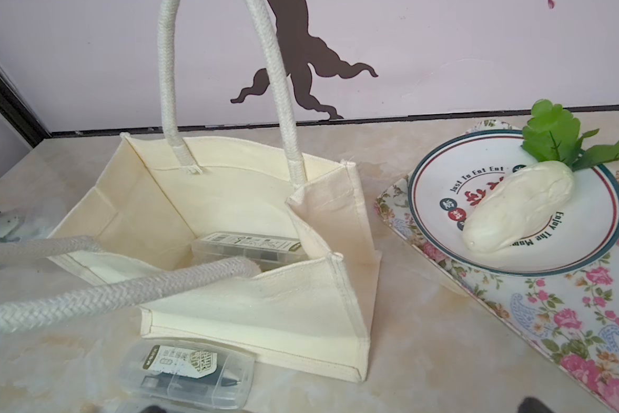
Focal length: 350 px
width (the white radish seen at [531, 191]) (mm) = 52
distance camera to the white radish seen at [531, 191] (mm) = 326
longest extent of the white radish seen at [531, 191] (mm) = 123
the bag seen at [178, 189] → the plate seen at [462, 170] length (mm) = 313
